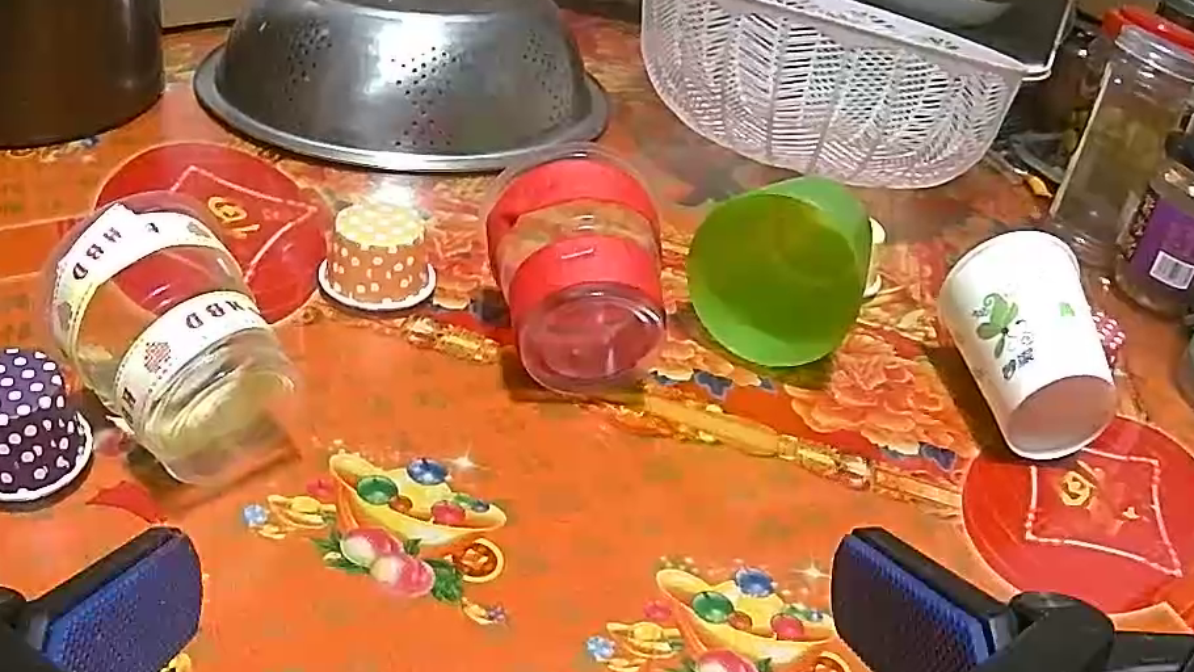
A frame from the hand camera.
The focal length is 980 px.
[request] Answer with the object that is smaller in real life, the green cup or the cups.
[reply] the cups
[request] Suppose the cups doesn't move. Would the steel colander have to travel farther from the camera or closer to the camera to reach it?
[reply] closer
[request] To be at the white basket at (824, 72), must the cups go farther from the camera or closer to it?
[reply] farther
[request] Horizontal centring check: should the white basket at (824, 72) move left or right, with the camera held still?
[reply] left
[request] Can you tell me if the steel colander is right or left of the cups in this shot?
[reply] right
